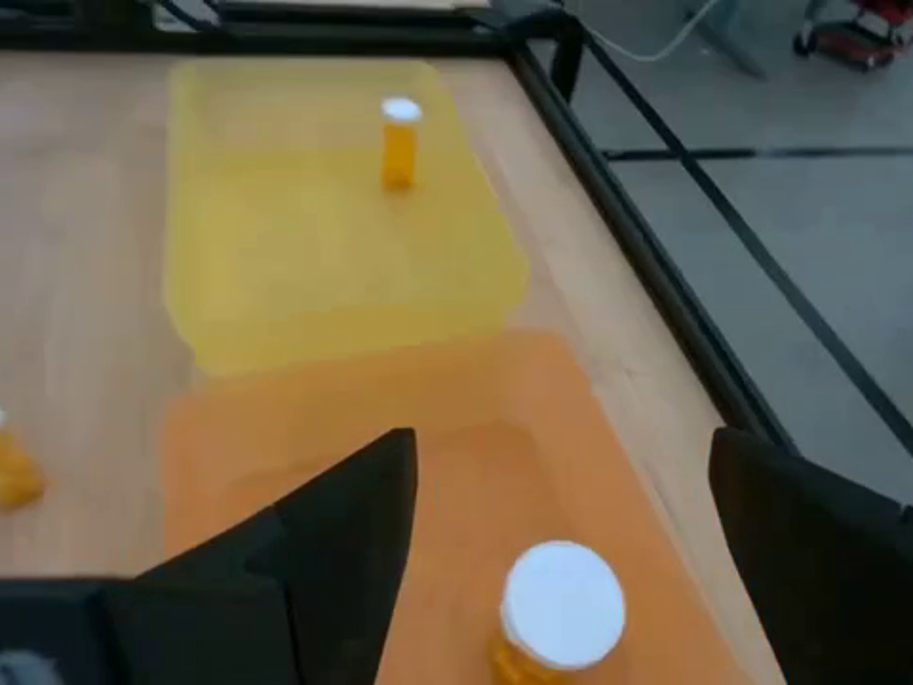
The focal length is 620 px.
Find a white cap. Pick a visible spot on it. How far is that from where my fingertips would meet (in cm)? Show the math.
Where the fingertips would meet: pixel (562, 451), depth ≈ 10.9 cm
White cap: pixel (562, 607), depth ≈ 22.1 cm
Ahead = object depth − fingertip depth = 22.1 − 10.9 = 11.2 cm
Right of the fingertips ≈ 1.1 cm
Down from the fingertips ≈ 7.5 cm
Distance = √(ahead² + right² + down²) = √(11.2² + 1.1² + 7.5²) = 13.5 cm
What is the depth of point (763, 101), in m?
2.64
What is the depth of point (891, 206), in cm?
224.4
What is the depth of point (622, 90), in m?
2.48
